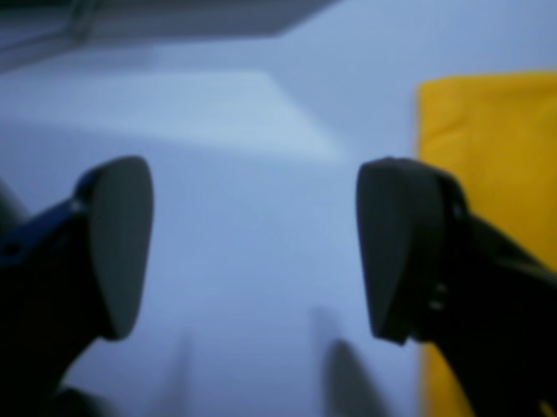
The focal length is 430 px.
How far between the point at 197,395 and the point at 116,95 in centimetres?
26.1

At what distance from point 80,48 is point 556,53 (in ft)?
1.32

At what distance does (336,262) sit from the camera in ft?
0.67

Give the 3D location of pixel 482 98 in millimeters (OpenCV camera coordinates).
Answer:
(93, -50, 201)

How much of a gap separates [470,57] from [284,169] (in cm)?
10.9

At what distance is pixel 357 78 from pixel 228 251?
121 millimetres

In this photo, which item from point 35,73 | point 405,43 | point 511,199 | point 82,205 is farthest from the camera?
point 35,73

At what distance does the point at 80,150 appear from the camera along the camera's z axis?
36.3 cm

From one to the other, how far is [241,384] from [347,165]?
0.12 m

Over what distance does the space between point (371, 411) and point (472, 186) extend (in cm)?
10.2

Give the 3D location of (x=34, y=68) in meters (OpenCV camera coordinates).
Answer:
(-0.256, -0.147, 0.444)

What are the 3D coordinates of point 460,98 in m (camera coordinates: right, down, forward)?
(0.085, -0.052, 0.206)

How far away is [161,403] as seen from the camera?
0.743 feet

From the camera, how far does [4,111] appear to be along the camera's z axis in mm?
440

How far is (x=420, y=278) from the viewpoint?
3.17 inches

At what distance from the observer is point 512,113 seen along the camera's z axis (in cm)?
19.1

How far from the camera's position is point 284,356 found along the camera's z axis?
0.20m

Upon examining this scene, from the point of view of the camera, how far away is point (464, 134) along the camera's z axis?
7.80 inches

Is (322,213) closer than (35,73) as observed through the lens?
Yes

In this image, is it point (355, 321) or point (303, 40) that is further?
point (303, 40)

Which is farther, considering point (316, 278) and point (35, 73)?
point (35, 73)

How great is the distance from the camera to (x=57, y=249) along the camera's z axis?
0.07 m

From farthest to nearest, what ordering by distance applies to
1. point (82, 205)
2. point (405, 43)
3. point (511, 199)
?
point (405, 43)
point (511, 199)
point (82, 205)
